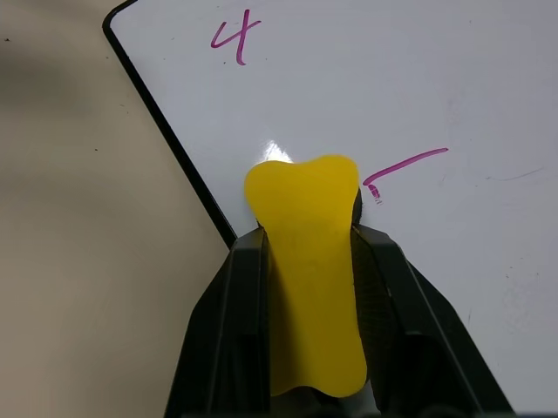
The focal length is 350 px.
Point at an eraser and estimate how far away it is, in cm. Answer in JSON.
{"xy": [307, 278], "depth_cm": 9.1}
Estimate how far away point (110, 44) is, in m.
0.17
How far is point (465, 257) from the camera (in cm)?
10.7
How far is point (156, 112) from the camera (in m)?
0.15
